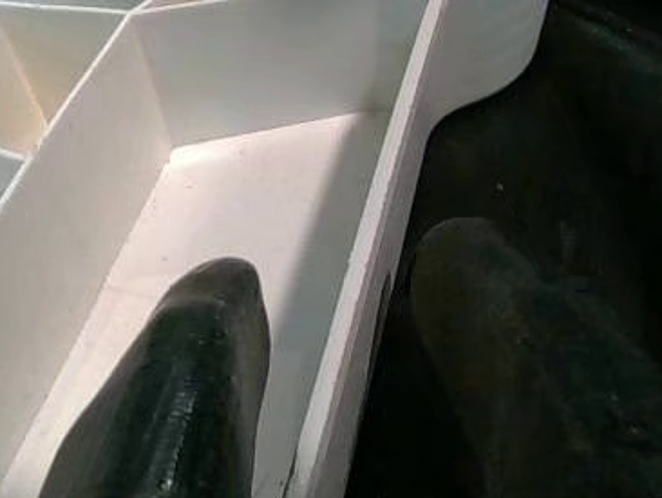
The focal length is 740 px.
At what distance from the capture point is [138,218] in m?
0.156

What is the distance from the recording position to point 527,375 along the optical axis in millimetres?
72

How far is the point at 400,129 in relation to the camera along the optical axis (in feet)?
0.355

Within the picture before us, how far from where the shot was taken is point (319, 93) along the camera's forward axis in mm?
161

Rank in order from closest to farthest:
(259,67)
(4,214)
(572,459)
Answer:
(572,459) < (4,214) < (259,67)

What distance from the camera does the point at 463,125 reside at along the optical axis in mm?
157

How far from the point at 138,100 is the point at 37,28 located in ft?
0.095

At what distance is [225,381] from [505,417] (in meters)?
0.027

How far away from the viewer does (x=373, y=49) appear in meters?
0.151

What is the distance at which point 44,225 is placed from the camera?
0.405 feet

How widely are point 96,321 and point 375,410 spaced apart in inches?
2.28

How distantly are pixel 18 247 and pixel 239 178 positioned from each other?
0.054 meters

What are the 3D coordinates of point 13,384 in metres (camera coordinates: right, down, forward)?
(-0.052, 0.022, 0.120)

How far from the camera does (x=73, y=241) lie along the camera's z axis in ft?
0.437

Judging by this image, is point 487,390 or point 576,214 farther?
point 576,214

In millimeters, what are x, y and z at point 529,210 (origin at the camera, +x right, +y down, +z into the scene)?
(37, -7, 141)

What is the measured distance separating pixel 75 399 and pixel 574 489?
0.091 m

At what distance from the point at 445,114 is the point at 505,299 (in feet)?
0.283

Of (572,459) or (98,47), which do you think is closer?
(572,459)

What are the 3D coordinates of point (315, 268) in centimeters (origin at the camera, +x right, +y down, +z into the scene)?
(-0.3, 0.4, 14.1)

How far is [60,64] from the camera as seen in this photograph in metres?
0.159

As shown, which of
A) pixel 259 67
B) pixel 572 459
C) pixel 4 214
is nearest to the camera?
pixel 572 459

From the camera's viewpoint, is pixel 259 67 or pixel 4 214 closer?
pixel 4 214
